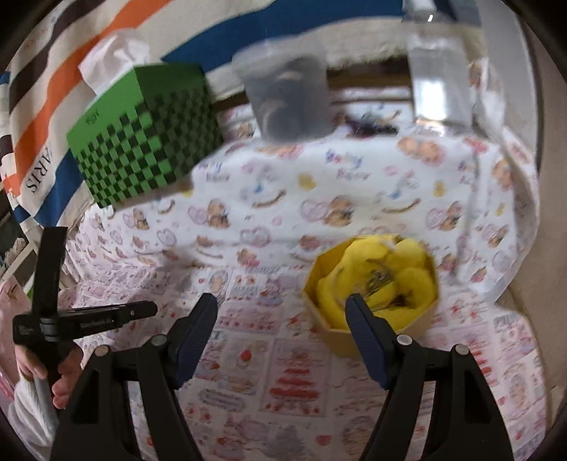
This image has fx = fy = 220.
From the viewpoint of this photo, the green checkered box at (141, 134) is 16.0 centimeters away.
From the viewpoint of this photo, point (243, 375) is 16.4 centimeters away.
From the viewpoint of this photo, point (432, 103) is 15.8 centimeters away.
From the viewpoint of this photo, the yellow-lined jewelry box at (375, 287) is 19.2 centimeters away.
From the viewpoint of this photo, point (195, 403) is 14.2 centimeters away.
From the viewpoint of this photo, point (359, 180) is 17.6 centimeters away.
